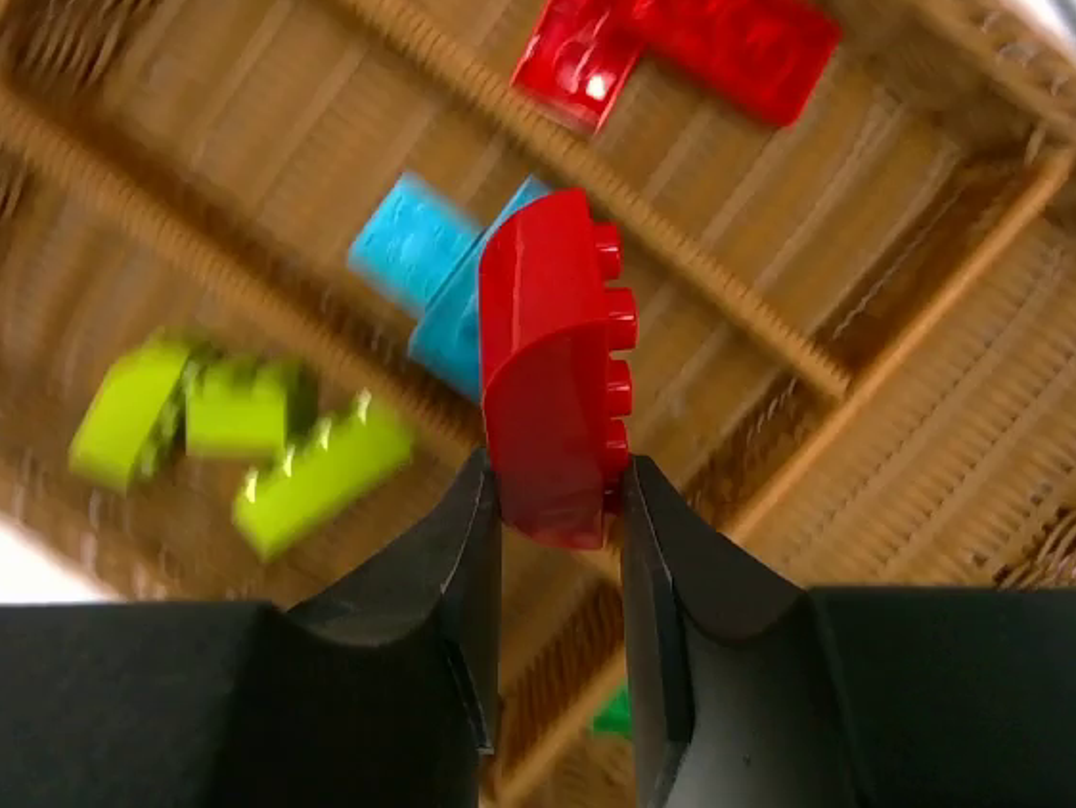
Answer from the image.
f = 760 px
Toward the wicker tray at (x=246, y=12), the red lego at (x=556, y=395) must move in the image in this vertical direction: up.
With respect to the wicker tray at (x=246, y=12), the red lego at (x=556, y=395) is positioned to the right in the frame.
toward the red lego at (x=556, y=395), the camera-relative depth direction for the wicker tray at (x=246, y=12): closer
